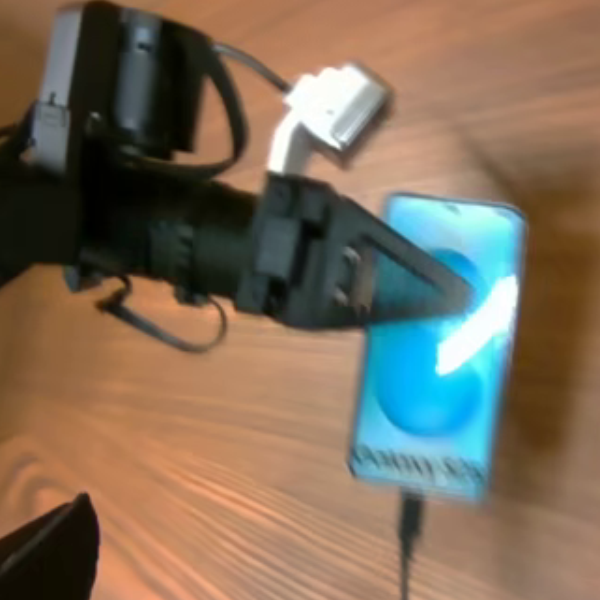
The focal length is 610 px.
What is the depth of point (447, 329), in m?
0.29
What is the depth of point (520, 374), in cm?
33.6
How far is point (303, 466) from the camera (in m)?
0.43
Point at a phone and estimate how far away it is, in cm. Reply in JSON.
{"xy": [436, 359], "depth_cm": 29.5}
